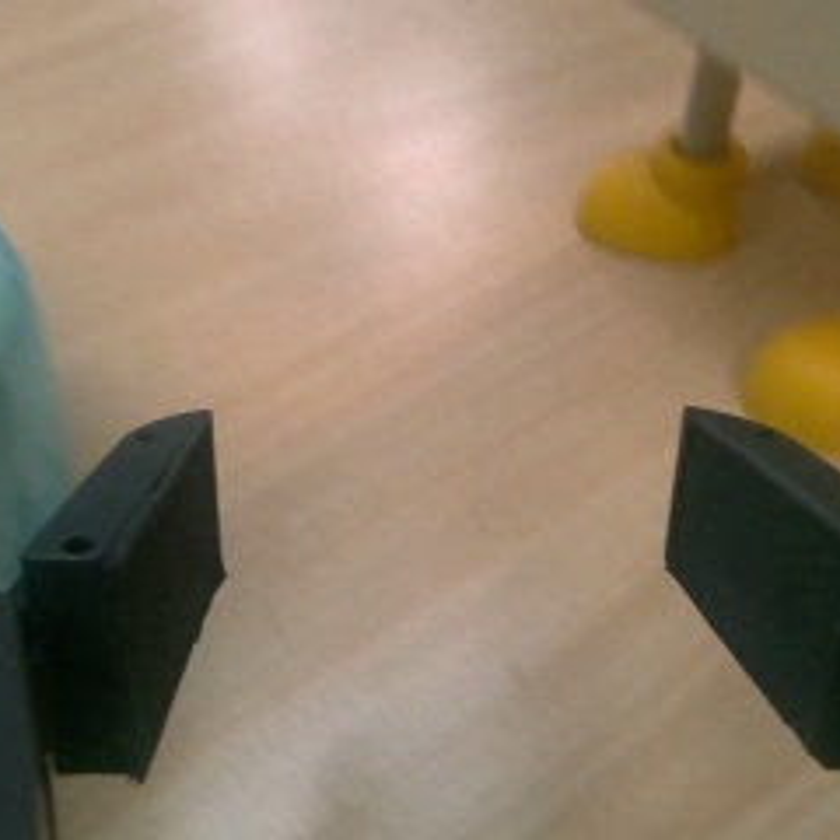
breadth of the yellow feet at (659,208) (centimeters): 4
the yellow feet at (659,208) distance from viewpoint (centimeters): 22
